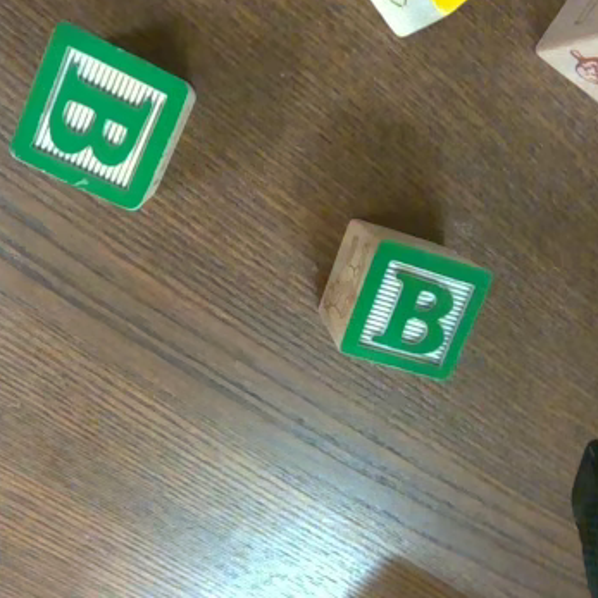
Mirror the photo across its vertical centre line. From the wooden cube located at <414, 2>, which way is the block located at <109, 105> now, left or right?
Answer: Right
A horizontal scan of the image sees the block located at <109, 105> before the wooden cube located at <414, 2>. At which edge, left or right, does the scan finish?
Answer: Right
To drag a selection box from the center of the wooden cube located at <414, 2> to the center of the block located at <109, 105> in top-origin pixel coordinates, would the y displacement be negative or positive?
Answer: Positive
